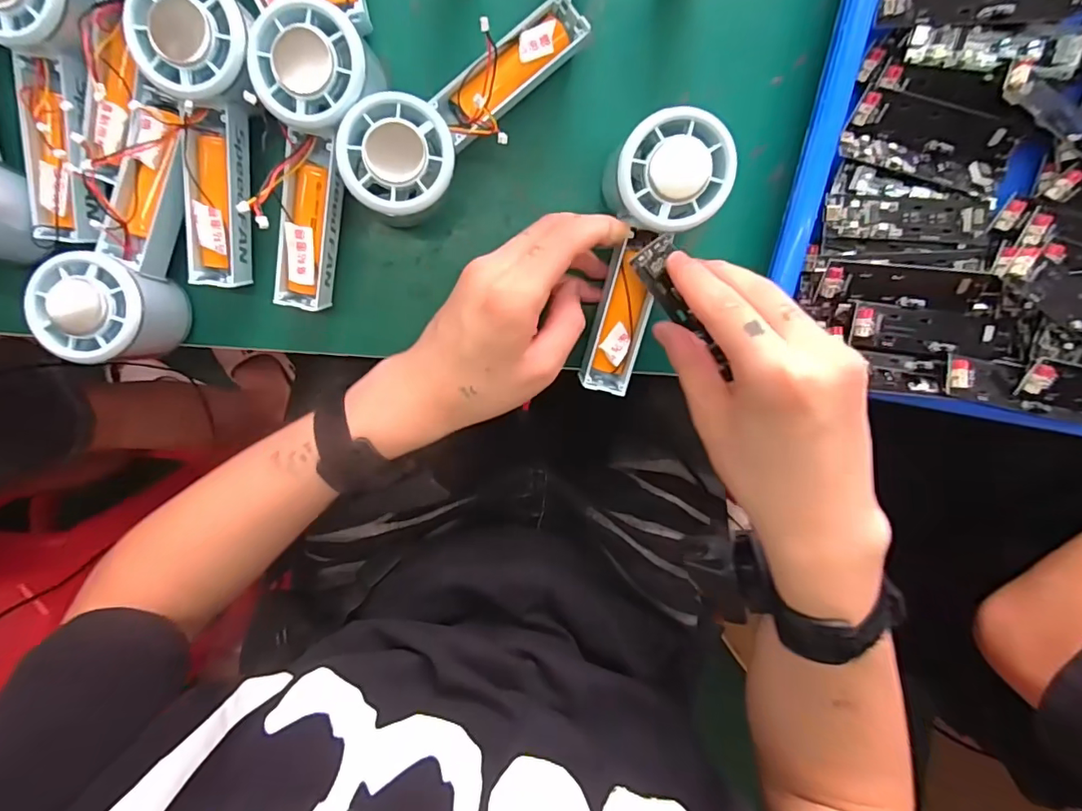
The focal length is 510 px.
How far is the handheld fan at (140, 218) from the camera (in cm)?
29.4
